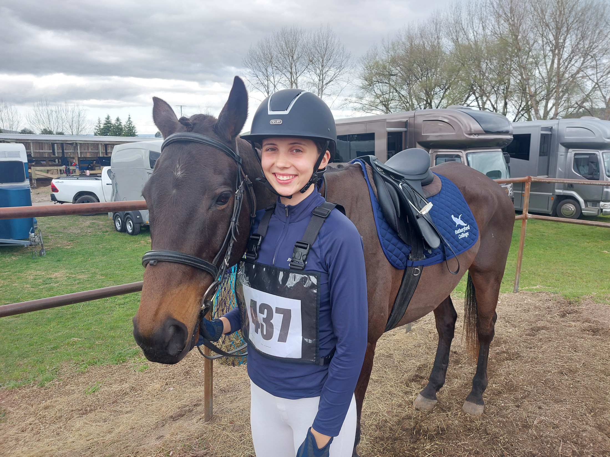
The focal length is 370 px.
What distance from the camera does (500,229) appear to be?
3076 mm

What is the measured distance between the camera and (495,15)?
2075 cm

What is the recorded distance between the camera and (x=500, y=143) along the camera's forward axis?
10414 mm

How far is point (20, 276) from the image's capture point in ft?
23.4

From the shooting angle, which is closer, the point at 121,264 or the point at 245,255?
the point at 245,255

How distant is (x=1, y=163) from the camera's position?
912cm

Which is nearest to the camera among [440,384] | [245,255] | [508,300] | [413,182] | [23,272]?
[245,255]

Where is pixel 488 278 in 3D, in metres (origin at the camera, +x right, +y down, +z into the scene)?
(1.50, 0.41, 3.04)

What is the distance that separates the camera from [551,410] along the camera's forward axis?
2.94 m

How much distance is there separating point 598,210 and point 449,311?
10980 mm

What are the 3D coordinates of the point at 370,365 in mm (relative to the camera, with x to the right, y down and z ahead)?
(342, 714, 1942)

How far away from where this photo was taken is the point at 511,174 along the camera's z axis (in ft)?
44.1

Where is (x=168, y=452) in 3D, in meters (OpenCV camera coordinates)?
(-0.88, 1.46, 2.42)

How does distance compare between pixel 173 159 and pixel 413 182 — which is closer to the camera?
pixel 173 159

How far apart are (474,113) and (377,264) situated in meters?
9.72

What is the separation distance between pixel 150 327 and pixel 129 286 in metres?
1.17

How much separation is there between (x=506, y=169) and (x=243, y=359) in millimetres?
10425

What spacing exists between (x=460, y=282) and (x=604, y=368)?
2.92m

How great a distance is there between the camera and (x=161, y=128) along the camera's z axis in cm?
169

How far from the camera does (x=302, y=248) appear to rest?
124 centimetres

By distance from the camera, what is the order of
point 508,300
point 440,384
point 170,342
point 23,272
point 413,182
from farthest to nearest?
point 23,272
point 508,300
point 440,384
point 413,182
point 170,342

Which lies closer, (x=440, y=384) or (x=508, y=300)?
(x=440, y=384)

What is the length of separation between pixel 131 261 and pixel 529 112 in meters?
22.3
